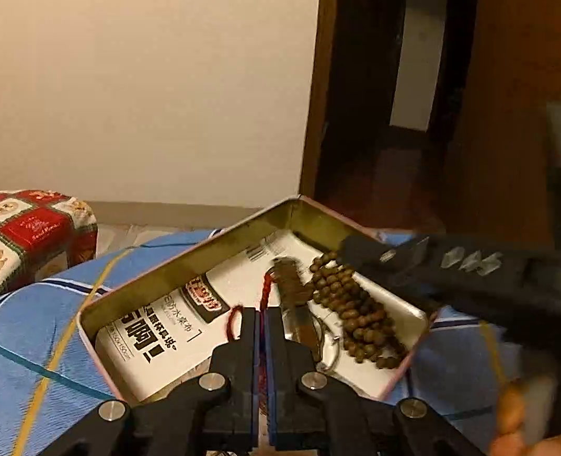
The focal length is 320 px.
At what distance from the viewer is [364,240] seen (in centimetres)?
17.2

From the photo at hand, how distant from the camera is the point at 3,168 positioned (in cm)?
106.9

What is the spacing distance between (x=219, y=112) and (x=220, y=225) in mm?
486

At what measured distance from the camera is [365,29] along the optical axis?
2.211 meters

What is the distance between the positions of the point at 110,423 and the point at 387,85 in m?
2.941

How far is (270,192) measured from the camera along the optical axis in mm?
1304

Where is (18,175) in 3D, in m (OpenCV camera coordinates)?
(-1.199, -0.250, 1.104)

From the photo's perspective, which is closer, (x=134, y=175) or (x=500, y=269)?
(x=500, y=269)

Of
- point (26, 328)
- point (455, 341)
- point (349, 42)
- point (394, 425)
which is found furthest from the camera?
point (349, 42)

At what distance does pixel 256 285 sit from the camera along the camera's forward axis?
23.9 centimetres

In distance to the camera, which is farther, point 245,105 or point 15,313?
point 245,105

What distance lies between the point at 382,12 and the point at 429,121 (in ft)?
3.679

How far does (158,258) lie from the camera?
25.6 cm

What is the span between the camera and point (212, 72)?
3.308ft

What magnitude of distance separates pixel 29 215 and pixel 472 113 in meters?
1.617

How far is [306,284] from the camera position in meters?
0.226

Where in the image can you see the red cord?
[265, 292]

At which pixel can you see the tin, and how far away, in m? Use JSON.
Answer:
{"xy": [170, 263], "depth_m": 0.198}

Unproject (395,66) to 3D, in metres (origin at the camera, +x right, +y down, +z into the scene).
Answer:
(1.017, -1.396, 2.417)
